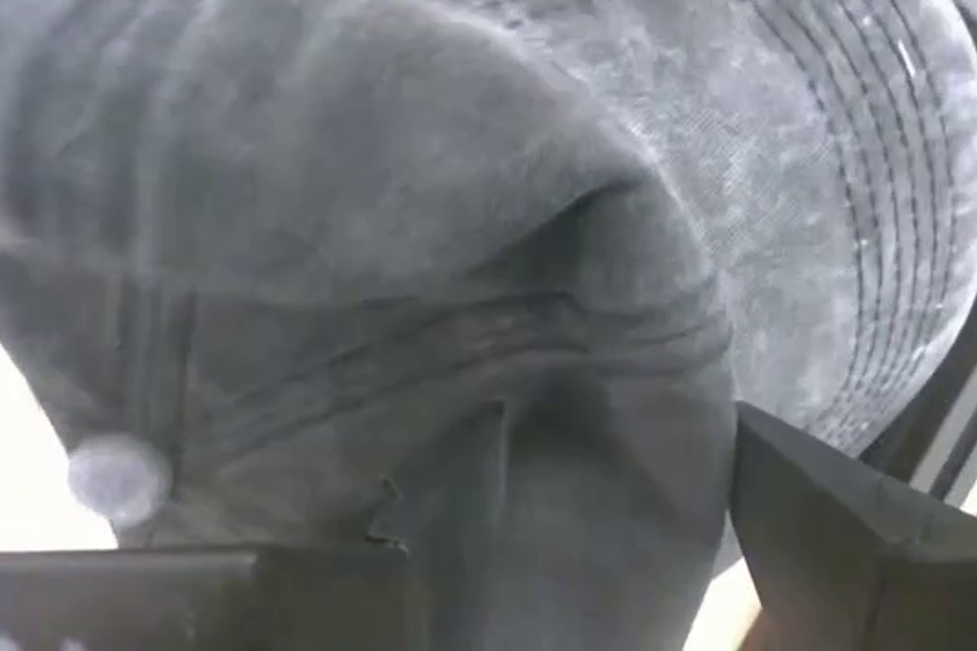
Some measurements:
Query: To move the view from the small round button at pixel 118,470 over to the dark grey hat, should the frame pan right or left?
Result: right
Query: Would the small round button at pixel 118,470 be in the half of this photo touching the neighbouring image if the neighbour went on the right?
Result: no
